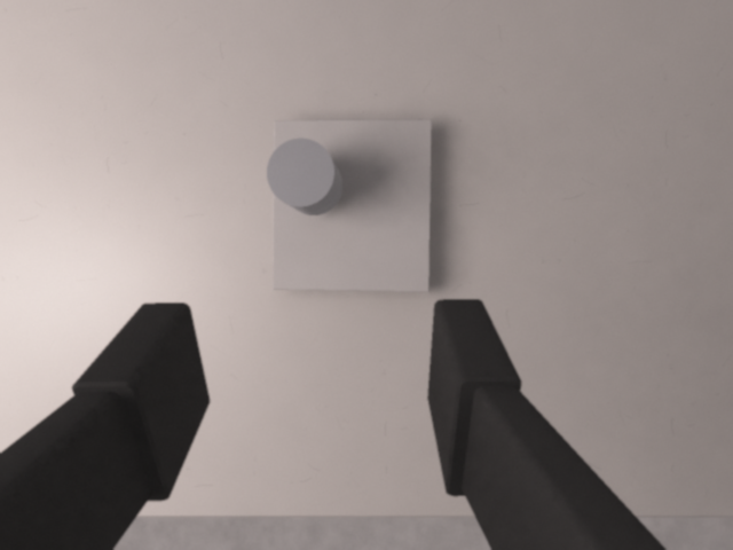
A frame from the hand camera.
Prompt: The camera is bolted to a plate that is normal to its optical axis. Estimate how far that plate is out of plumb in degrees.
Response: 87

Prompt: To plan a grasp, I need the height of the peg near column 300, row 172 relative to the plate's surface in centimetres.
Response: 3.8

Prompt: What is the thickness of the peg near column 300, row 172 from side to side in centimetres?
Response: 3.4

